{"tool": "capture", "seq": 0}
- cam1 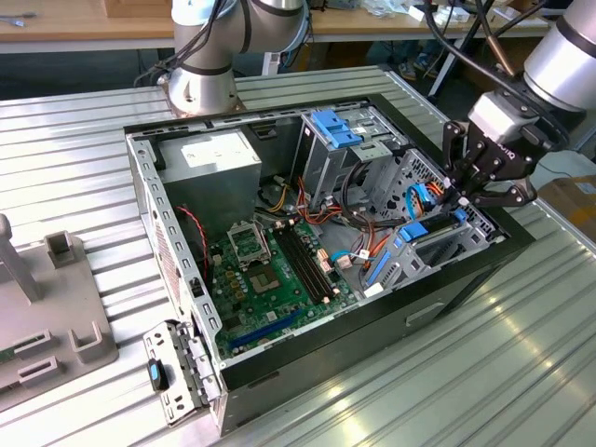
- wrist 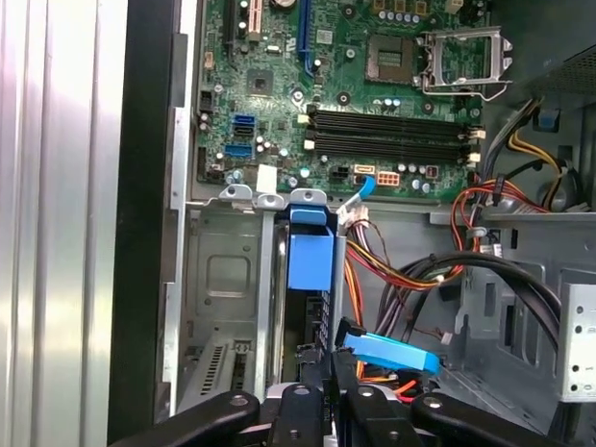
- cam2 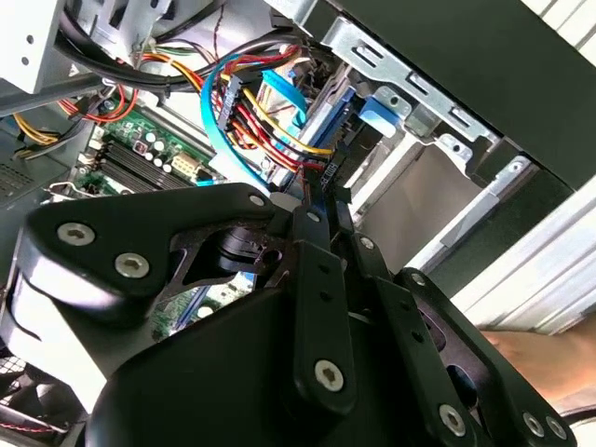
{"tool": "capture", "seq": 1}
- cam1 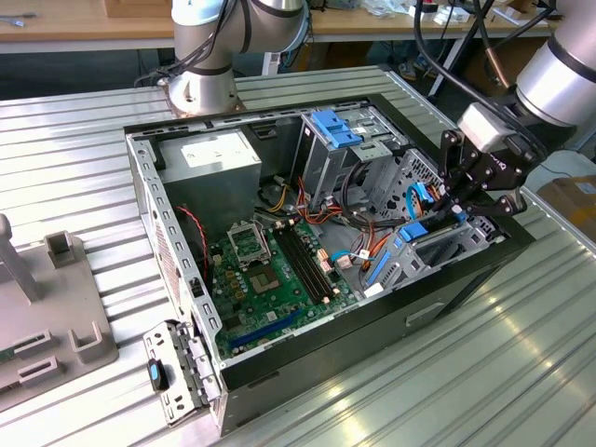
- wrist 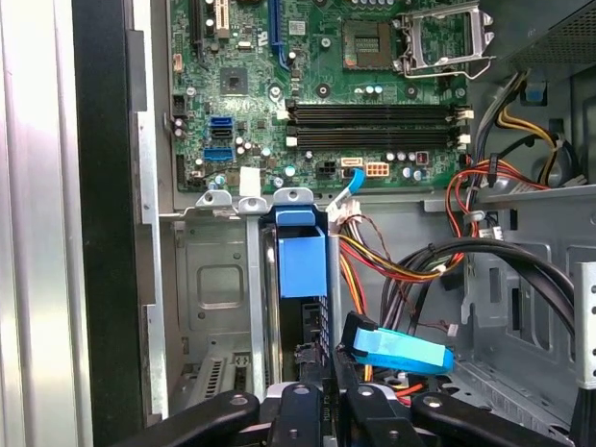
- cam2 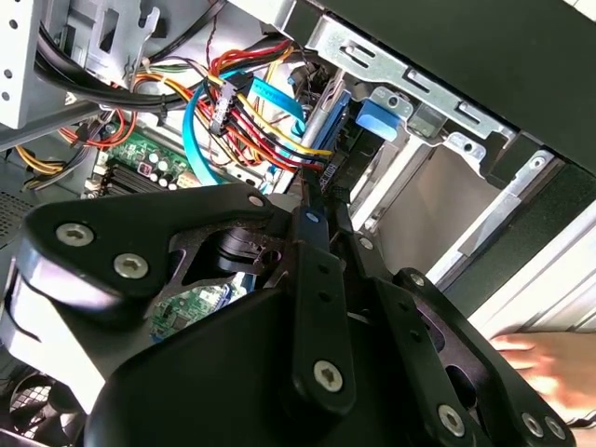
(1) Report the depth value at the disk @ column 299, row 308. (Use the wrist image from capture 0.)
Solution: I'd estimate 7.5 inches.
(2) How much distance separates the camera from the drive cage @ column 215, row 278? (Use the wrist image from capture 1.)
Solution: 12.7 inches or so.
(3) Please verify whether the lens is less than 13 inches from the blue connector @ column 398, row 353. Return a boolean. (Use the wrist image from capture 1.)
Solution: True
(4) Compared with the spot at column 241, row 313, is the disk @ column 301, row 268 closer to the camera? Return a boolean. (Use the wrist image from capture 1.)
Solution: True
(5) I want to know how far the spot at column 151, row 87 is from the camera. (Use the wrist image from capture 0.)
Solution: The spot at column 151, row 87 sits about 6.3 inches away.
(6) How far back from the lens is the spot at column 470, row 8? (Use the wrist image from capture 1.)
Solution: Somewhere near 12.3 inches.
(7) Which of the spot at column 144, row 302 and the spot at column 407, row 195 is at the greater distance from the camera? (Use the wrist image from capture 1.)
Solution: The spot at column 407, row 195 is deeper.
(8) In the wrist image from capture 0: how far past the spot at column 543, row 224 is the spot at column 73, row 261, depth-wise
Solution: Estimated 2.7 inches.
